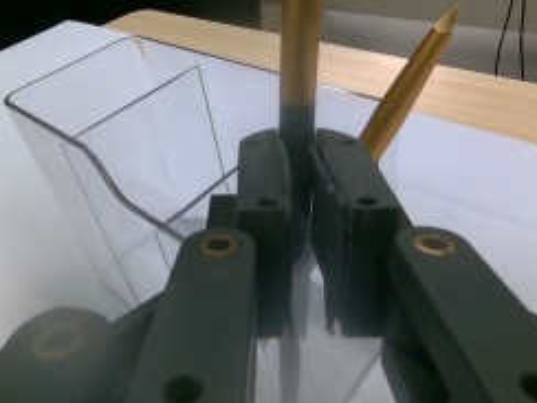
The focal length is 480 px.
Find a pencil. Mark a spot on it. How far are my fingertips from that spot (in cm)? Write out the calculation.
Where the fingertips would meet: pixel (292, 167), depth ≈ 11.2 cm
Pencil: pixel (399, 100), depth ≈ 10.0 cm
Ahead = object depth - fingertip depth = 10.0 - 11.2 = -1.2 cm
Right of the fingertips ≈ 2.1 cm
Down from the fingertips ≈ -1.5 cm
Total distance = √(ahead² + right² + down²) = √((-1.2)² + 2.1² + (-1.5)²) = 2.8 cm
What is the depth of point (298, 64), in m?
0.10
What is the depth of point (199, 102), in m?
0.19
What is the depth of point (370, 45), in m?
1.78
